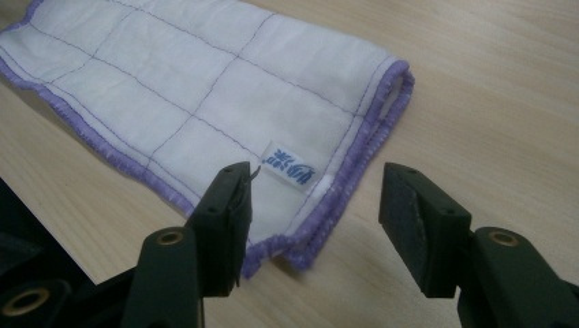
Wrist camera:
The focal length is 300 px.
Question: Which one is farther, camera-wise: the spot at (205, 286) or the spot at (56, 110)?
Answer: spot at (56, 110)

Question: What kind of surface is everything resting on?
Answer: A light wood-grain tabletop

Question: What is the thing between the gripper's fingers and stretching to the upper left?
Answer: A folded white cloth with purple edging

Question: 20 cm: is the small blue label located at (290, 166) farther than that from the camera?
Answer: nope

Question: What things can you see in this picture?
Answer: A folded white cloth with purple trim and a small tag, a wooden-looking table, and two black gripper fingers.

